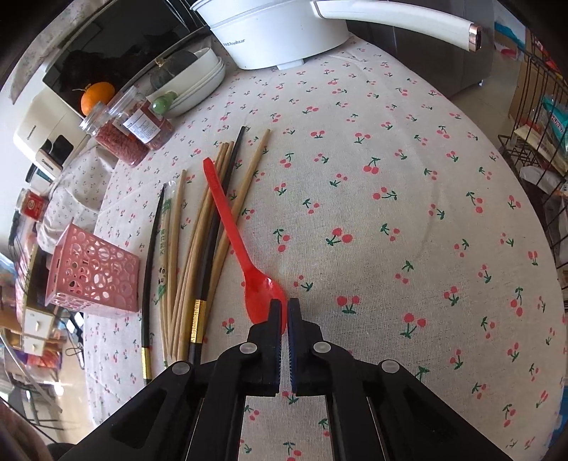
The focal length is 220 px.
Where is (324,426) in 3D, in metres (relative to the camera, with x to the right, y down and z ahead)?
(0.024, 0.109, 0.101)

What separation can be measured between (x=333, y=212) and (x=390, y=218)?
4.0 centimetres

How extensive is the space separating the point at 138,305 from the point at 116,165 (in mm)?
386

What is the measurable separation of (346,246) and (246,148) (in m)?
0.15

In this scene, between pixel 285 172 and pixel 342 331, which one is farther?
pixel 285 172

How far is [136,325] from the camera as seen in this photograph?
0.18 m

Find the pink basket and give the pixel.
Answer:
[92,273]

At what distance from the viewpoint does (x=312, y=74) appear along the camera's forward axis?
8.93 inches

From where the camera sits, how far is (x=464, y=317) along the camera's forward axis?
93mm

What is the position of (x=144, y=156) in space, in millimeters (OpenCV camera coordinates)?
(-255, -168, 308)

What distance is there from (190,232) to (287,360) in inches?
5.67

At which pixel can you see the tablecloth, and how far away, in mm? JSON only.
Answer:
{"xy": [390, 177], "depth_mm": 143}

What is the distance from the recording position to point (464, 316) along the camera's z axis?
0.09m

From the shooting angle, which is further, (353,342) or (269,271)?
(269,271)

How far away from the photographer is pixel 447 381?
0.08 metres

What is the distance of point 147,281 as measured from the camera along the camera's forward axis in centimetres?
19.2

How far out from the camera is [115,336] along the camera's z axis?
19.3 centimetres

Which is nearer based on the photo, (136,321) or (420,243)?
(420,243)

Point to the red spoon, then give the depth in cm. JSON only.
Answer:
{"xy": [245, 255], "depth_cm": 15.2}

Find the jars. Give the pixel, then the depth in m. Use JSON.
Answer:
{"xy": [134, 128], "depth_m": 0.241}

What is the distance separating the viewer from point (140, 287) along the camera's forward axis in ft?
0.66
